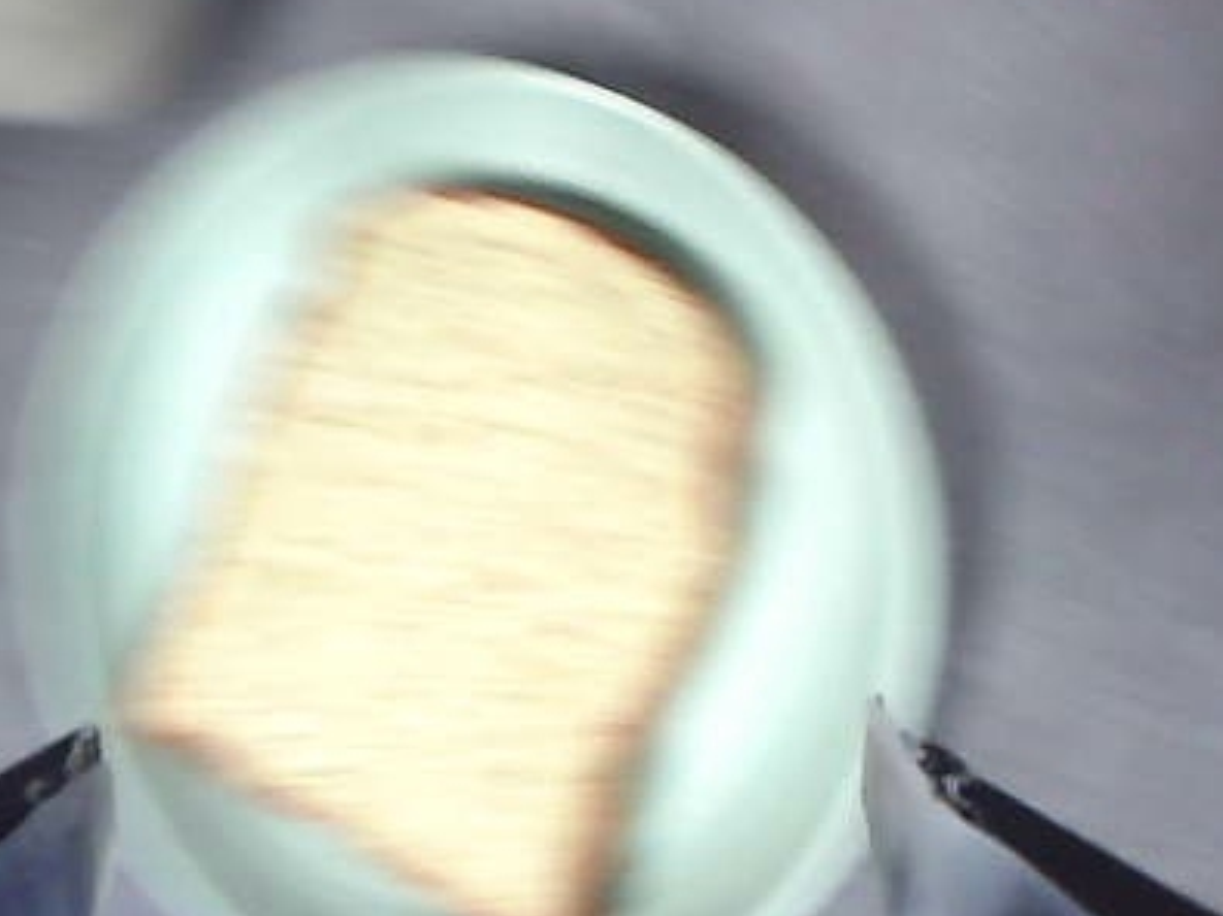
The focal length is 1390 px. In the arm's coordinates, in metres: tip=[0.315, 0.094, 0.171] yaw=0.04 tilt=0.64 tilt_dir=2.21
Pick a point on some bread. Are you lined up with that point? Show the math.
Bread: at (425, 632)
Spot straight below the gripper: (792, 737)
Offset right in the picture ≈ -0.073 m
Offset up in the picture ≈ 0.020 m
Picture right, in the arm's axes = (cos(yaw), sin(yaw)) = (cos(0.04), sin(0.04)) = (0.999, 0.040)
Picture up, in the arm's axes = (-sin(yaw), cos(yaw)) = (-0.040, 0.999)
Move = offset right × picture right + offset up × picture up = -0.073 × (0.999, 0.040) + 0.020 × (-0.040, 0.999) = (-0.074, 0.017) m
Goal = tip + move = (0.315, 0.094) + (-0.074, 0.017) = (0.241, 0.111) m
Length of the move = √((-0.074)² + 0.017²) = 0.076 m
Lined up (within 0.02 m)? 0.076 ≥ 0.02, so no
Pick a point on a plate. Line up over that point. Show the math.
Plate: at (94, 549)
Spot straight below the gripper: (792, 737)
Offset right in the picture ≈ -0.162 m
Offset up in the picture ≈ 0.040 m
Picture right, in the arm's axes = (cos(yaw), sin(yaw)) = (cos(0.04), sin(0.04)) = (0.999, 0.040)
Picture up, in the arm's axes = (-sin(yaw), cos(yaw)) = (-0.040, 0.999)
Move = offset right × picture right + offset up × picture up = -0.162 × (0.999, 0.040) + 0.040 × (-0.040, 0.999) = (-0.163, 0.033) m
Goal = tip + move = (0.315, 0.094) + (-0.163, 0.033) = (0.152, 0.127) m
Length of the move = √((-0.163)² + 0.033²) = 0.166 m
Lined up before the move (within 0.02 m)? 0.166 ≥ 0.02, so no
